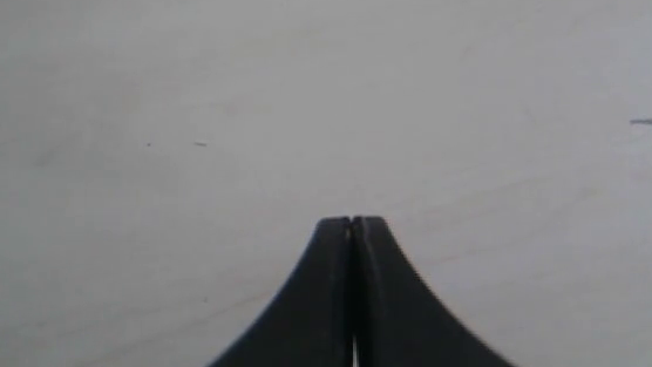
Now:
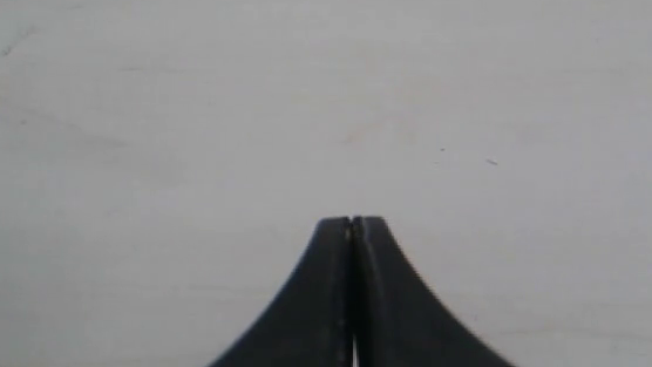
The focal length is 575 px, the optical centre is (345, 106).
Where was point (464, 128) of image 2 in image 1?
[173, 117]
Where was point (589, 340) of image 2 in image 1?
hidden
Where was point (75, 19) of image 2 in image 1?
out of view
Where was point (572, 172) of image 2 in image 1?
[283, 134]
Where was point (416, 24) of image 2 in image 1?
[106, 22]
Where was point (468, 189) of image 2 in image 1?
[185, 176]
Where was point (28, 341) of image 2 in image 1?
out of view
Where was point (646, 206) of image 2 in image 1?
[352, 149]
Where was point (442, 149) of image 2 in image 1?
[153, 143]
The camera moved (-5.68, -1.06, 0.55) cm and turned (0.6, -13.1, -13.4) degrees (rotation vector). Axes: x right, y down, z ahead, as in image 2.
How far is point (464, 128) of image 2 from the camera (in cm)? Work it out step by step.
In image 1: (173, 117)
Lens distortion: small
With the camera's turn undone = (173, 117) rotated by (-0.6, 13.1, 13.4) degrees = (310, 99)
Shift in x = 310 - 464 = -154 px
Pixels from centre = 310 - 345 = -35 px
Depth = (focal length * move right - pixels from centre * move ahead) / shift = (575 * (-5.68) - (-35) * 0.55) / (-154) = (-3266 - (-19.25)) / (-154) = -3246.75 / (-154) = 21.1 cm
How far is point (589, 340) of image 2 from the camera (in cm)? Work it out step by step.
In image 1: hidden, so can't triangulate
Estimated depth ≈ 18.6 cm
